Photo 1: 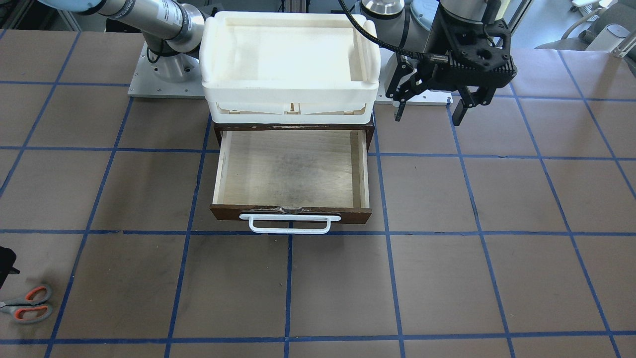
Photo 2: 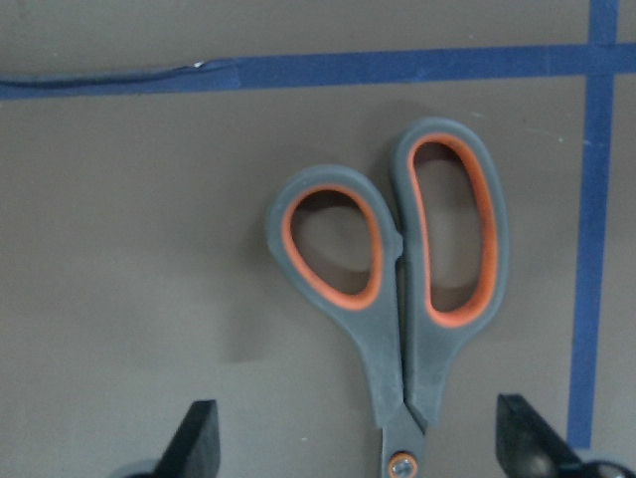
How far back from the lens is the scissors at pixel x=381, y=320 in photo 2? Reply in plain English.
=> The distance from the camera to the scissors at pixel x=381, y=320 in photo 2 is 153 mm.
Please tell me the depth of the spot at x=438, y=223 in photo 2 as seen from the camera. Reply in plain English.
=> The camera sees the spot at x=438, y=223 in photo 2 at a depth of 159 mm.
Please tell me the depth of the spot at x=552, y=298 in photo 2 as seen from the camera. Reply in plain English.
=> Looking through the camera, the spot at x=552, y=298 in photo 2 is about 167 mm away.
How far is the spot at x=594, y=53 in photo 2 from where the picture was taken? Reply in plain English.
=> The z-distance from the camera to the spot at x=594, y=53 in photo 2 is 152 mm.
